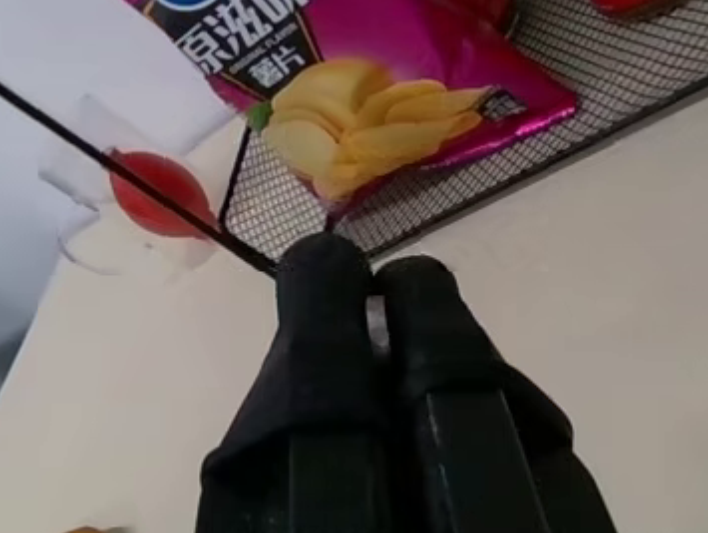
In the actual world, point (625,314) is how far from point (543,96) in millimeters? A rough figure will do.
Answer: Around 107 mm
What's the camera depth reading for point (619,230) in millimeters? A rough figure will do.
Answer: Around 281 mm
which is deeper point (653,218) or point (403,112)
Answer: Point (403,112)
What's the distance from my viewpoint to point (605,20) in millimeters? A rough figure will do.
Answer: Around 350 mm
whether point (292,354) is farther from the viewer than point (543,96)
(Y/N)
Answer: N
Would point (625,314) be more than 130 mm from the camera in this shot? (Y/N)
Answer: Y
